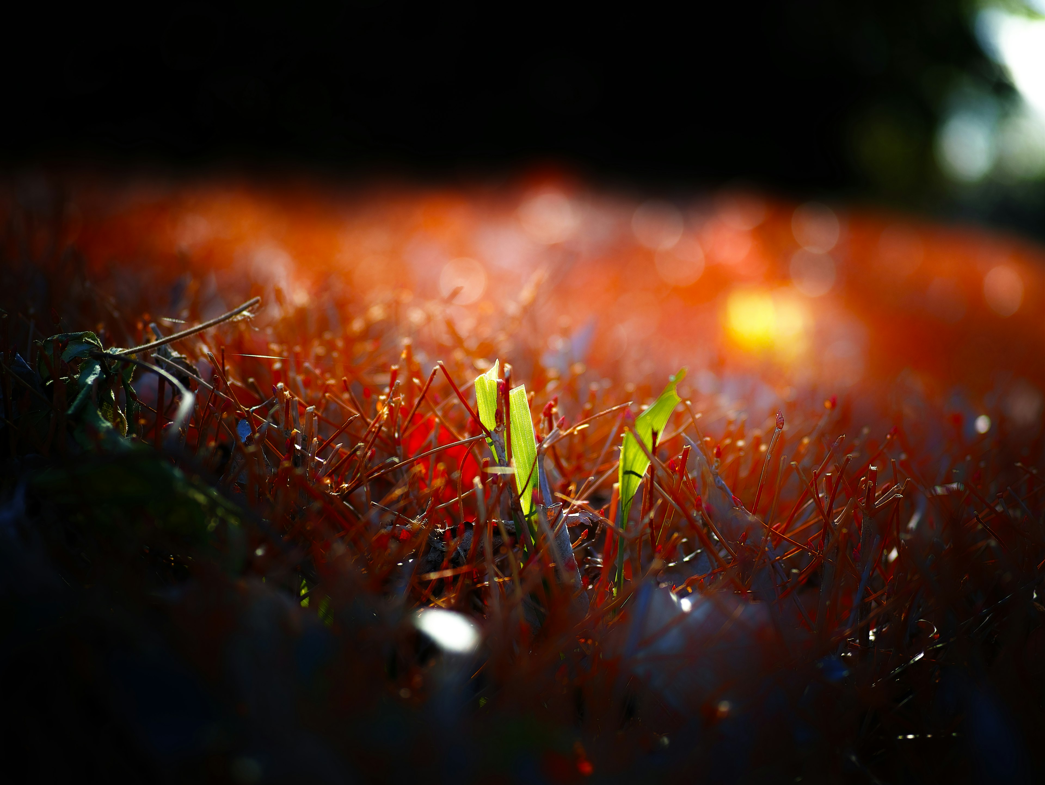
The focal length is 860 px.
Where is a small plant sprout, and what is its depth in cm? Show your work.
Position in the image: (640, 456)
Edge pixels: (619, 590), (681, 368)
Apparent size = sqrt((681 - 619)^2 + (590 - 368)^2) = 230 px
True size ≈ 4.5 cm
Distance = focal length * true size / apparent size = 860 * 4.5 / 230 = 16.8 cm
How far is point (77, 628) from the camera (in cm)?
13.8
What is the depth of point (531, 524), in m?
0.167
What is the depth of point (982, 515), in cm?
18.8
